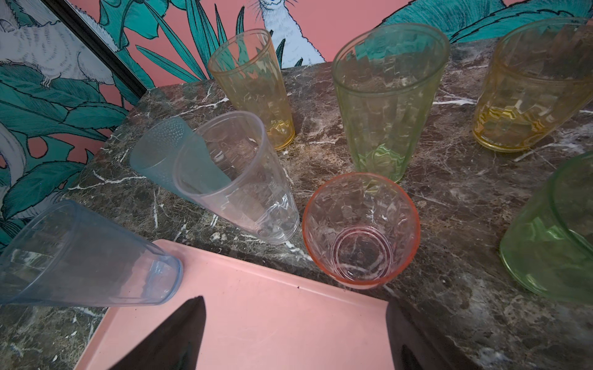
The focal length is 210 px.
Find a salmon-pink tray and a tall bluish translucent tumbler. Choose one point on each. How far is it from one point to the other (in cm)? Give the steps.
Salmon-pink tray: pixel (283, 320), depth ≈ 21.9 cm
Tall bluish translucent tumbler: pixel (73, 260), depth ≈ 16.8 cm
Offset across the image ≈ 18.4 cm
Depth offset = 21.9 - 16.8 = 5.1 cm
Distance = √(offset across the image² + depth offset²) = √(18.4² + 5.1²) = 19.1 cm
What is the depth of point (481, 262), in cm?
19.4
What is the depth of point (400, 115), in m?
0.157
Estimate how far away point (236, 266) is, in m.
0.263
